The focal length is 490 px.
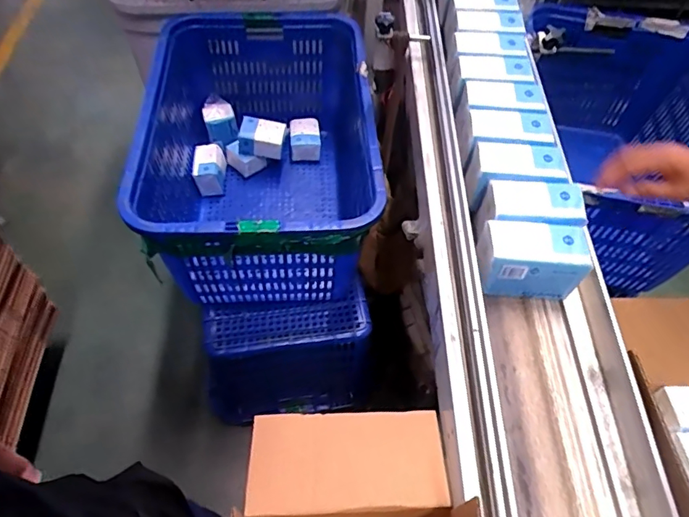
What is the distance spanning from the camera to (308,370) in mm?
1344

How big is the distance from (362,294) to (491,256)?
657 mm

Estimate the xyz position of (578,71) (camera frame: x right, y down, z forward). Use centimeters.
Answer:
(69.0, -55.3, 146.4)

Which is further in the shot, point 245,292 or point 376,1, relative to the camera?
point 376,1

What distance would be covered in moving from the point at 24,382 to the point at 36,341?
10.3 cm

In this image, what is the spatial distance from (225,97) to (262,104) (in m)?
0.108

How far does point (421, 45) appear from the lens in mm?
954

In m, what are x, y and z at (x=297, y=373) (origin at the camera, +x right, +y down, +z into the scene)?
(-0.130, 0.315, 1.345)

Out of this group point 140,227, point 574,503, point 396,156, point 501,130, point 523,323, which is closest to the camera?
point 574,503

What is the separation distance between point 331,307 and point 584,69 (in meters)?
1.038

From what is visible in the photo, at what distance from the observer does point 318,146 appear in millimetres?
1445

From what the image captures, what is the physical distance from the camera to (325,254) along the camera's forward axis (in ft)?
3.248

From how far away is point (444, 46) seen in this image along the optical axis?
956 mm

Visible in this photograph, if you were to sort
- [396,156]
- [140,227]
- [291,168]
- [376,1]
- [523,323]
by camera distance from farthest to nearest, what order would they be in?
[291,168] > [376,1] > [396,156] > [140,227] > [523,323]

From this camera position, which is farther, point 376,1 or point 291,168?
point 291,168

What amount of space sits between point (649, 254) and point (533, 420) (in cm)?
73.9

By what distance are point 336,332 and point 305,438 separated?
1.841 feet

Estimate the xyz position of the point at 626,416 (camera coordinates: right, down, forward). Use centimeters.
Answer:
(33.4, 18.7, 58.7)

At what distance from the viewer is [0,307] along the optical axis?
110.7 cm

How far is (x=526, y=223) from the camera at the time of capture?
0.632 m

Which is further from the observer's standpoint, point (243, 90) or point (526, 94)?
point (243, 90)

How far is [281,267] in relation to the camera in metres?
1.050

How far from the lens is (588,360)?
0.624m
